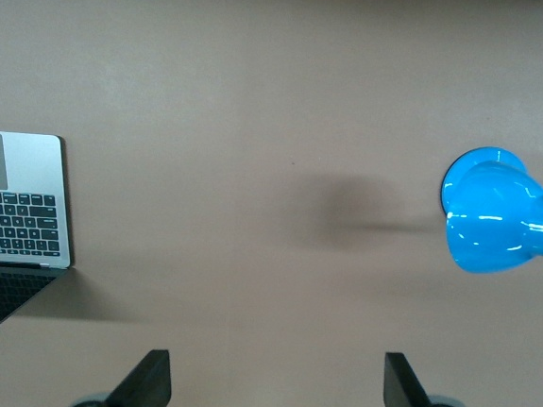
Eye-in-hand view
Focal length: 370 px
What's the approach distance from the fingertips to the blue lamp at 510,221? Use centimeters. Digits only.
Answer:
17.4
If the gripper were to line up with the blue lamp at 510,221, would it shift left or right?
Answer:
right
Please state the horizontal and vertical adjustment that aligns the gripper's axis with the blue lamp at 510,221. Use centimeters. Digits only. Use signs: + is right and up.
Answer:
20.1, 4.5
